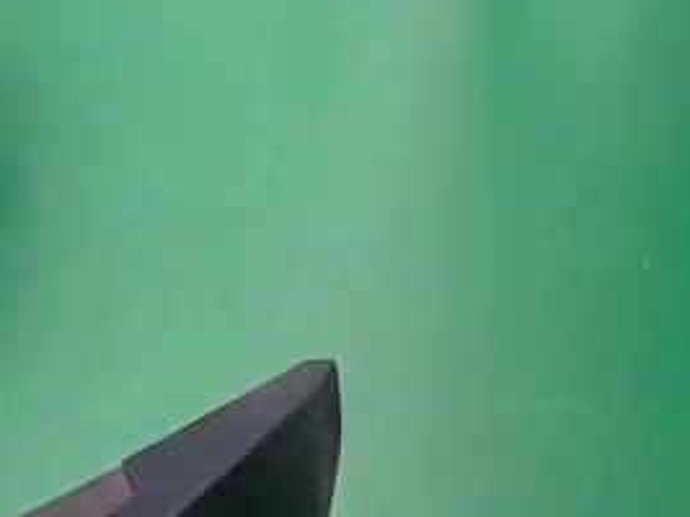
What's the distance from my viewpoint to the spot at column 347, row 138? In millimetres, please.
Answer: 327 millimetres.
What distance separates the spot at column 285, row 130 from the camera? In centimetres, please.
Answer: 32.8 centimetres.
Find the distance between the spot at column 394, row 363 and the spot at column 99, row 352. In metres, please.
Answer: 0.093 metres.
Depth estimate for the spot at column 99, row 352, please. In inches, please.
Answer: 11.1 inches.
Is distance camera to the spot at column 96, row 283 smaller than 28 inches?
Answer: Yes.
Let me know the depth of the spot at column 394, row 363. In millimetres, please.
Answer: 281 millimetres.
